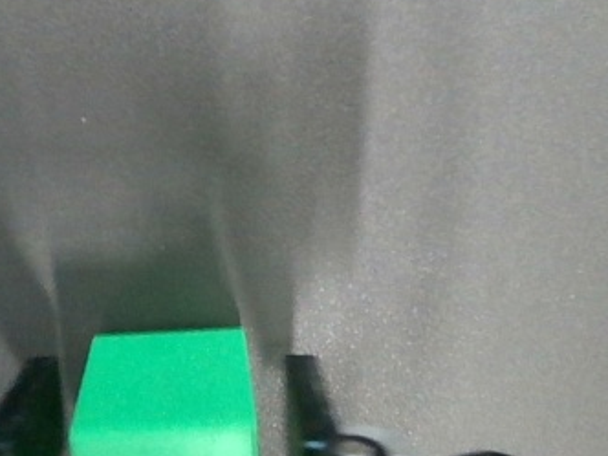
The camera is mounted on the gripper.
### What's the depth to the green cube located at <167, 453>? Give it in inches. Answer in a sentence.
The depth at the green cube located at <167, 453> is 5.2 in.

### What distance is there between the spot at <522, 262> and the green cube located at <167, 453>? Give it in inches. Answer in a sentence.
The distance of the spot at <522, 262> from the green cube located at <167, 453> is about 3.7 in.

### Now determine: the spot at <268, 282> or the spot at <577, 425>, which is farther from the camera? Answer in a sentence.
Between the spot at <577, 425> and the spot at <268, 282>, the one that lies farther from the camera is the spot at <577, 425>.

